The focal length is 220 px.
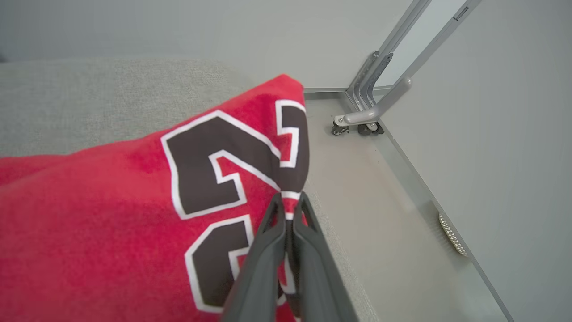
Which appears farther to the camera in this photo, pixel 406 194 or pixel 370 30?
pixel 406 194

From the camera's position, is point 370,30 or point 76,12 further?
point 370,30

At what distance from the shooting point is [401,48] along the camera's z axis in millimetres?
674

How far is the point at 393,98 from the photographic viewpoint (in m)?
0.68

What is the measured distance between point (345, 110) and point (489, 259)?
617 millimetres

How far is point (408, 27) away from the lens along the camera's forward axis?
59.0 centimetres

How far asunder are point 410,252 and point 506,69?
0.53 metres

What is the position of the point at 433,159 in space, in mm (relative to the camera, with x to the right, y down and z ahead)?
(401, 0, 591)

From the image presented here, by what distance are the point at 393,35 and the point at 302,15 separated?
30.7cm

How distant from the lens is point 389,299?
58.0cm

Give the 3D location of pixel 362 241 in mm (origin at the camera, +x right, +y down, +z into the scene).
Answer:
(226, 239, 643)

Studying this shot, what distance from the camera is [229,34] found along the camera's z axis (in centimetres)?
48.4

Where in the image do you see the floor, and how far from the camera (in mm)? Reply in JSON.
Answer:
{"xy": [371, 188], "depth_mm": 736}

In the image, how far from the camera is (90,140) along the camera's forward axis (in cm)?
18.9

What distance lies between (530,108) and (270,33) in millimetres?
547

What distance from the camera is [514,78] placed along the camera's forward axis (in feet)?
1.32

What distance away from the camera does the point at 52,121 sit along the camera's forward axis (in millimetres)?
190
